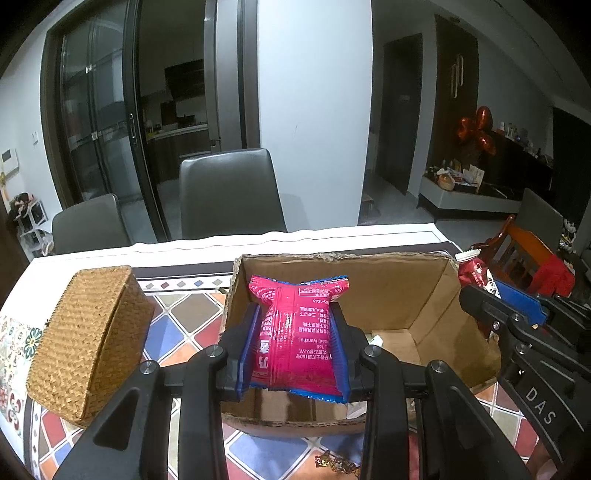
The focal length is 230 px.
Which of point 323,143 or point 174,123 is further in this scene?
point 174,123

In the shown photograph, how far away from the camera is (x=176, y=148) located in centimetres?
268.5

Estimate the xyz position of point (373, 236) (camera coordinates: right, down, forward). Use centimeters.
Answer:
(19.0, -3.4, 51.6)

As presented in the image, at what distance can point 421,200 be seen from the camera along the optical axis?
7.315ft

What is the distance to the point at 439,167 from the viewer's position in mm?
1918

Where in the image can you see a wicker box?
(88, 339)

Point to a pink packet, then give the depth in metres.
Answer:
[295, 325], 0.095 metres

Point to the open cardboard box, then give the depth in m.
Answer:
[369,291], 0.241 m

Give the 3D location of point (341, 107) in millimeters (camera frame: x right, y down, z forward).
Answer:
(255, -751, 1001)

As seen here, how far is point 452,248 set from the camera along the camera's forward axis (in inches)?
18.78

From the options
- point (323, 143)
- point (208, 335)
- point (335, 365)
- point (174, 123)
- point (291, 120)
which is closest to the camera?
point (335, 365)

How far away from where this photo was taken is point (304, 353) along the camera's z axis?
90mm

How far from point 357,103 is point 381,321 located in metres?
1.151

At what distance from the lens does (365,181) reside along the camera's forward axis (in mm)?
2855

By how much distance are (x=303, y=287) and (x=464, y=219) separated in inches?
110.15

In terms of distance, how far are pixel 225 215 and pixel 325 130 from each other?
700 millimetres

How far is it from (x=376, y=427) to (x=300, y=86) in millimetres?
1225

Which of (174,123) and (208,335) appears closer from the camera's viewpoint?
(208,335)

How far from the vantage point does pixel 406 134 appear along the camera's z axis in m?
2.309

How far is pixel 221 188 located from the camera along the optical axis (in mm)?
817
